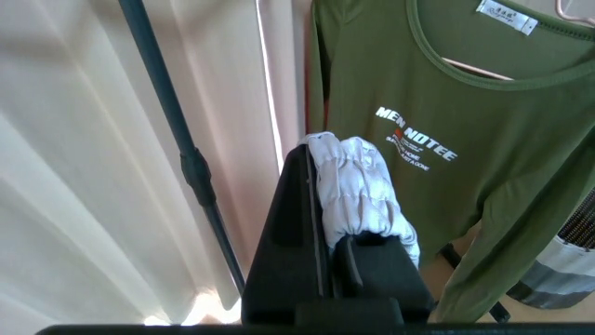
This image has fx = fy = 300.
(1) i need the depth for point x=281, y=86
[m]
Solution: around 0.535m
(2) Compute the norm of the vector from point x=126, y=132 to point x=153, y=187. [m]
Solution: around 0.156m
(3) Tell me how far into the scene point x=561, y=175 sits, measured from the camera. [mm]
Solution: around 359mm
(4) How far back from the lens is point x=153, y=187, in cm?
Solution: around 68.0cm
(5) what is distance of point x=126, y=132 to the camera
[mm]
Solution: around 570mm
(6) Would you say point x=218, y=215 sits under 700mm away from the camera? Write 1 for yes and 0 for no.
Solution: 1
